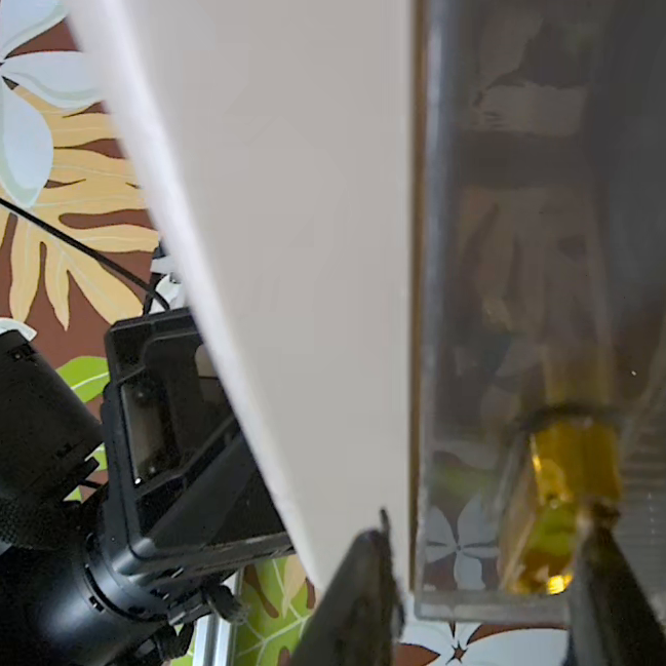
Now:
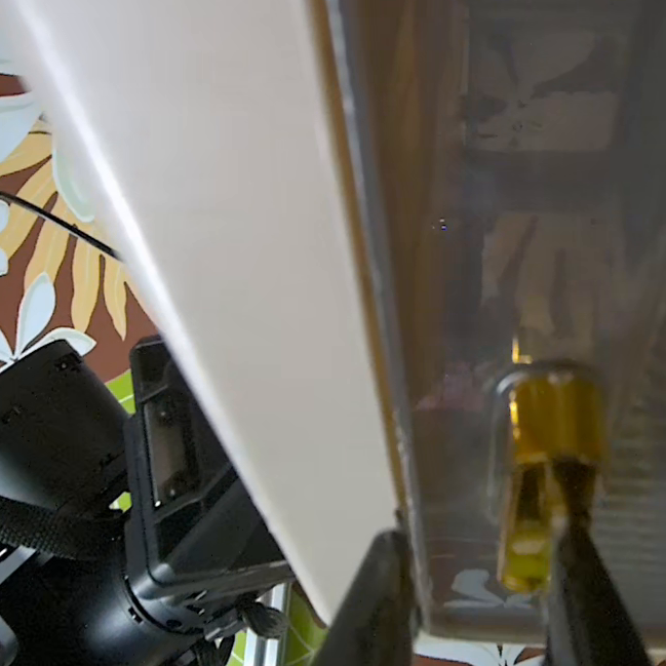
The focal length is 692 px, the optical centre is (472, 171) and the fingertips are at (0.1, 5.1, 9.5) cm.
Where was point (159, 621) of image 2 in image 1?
[121, 608]
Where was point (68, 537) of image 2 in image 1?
[27, 526]
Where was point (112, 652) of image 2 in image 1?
[70, 643]
